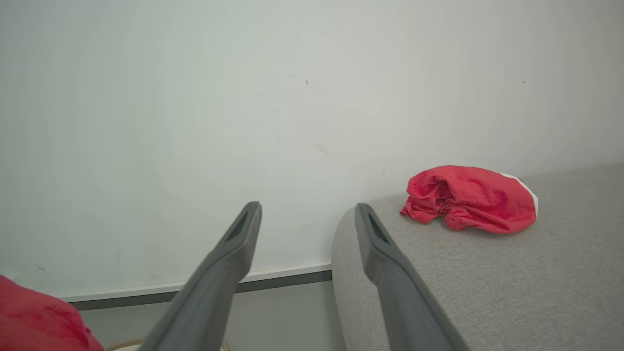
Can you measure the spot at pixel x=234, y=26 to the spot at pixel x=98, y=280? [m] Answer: About 0.849 m
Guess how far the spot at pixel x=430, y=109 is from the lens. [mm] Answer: About 593 mm
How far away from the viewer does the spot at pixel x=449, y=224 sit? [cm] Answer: About 35.2 cm
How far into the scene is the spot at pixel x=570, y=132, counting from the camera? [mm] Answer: About 638 mm
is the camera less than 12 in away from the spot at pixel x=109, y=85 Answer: No
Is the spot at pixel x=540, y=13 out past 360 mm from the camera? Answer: Yes
